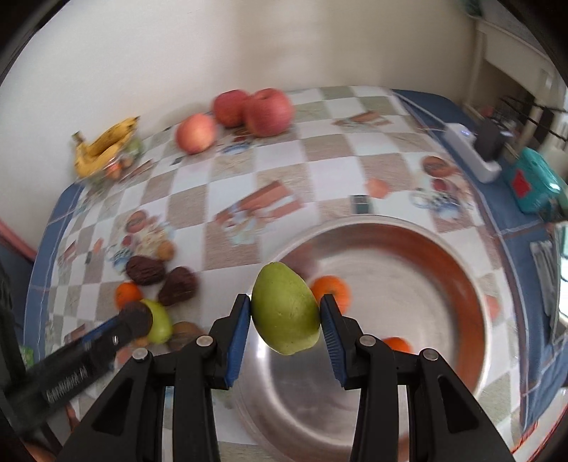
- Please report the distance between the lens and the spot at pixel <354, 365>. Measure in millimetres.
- 68 millimetres
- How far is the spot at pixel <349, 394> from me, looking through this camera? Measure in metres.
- 0.148 metres
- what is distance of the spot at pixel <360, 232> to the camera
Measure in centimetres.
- 19.0 centimetres
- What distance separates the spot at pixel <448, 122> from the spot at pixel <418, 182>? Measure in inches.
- 9.1 inches
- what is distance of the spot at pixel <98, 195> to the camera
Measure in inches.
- 14.1 inches
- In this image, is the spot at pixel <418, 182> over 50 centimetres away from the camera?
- no
